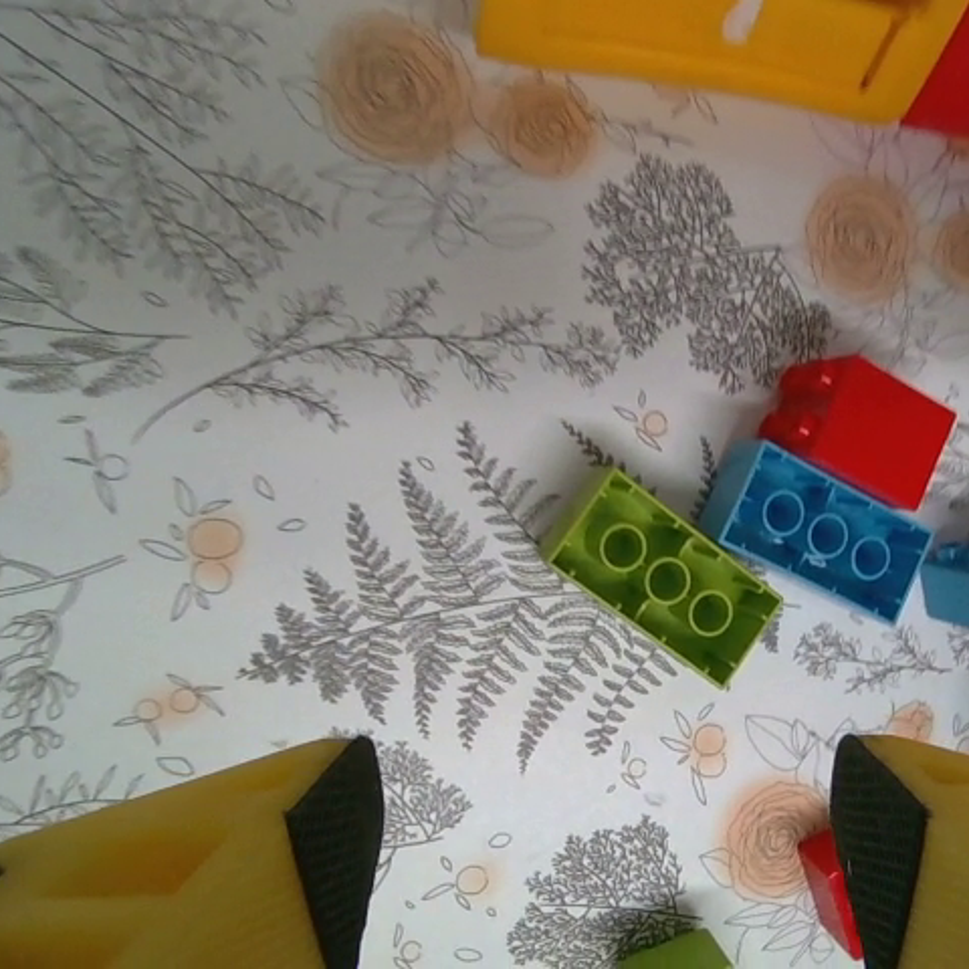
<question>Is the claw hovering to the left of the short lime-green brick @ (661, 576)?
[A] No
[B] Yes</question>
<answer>[B]</answer>
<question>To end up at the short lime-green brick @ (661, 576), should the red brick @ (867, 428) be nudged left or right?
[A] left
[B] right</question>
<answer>[A]</answer>
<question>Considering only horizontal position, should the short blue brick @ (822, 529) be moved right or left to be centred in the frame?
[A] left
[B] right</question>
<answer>[A]</answer>
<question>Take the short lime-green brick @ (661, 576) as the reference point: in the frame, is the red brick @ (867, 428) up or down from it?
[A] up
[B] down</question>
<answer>[A]</answer>
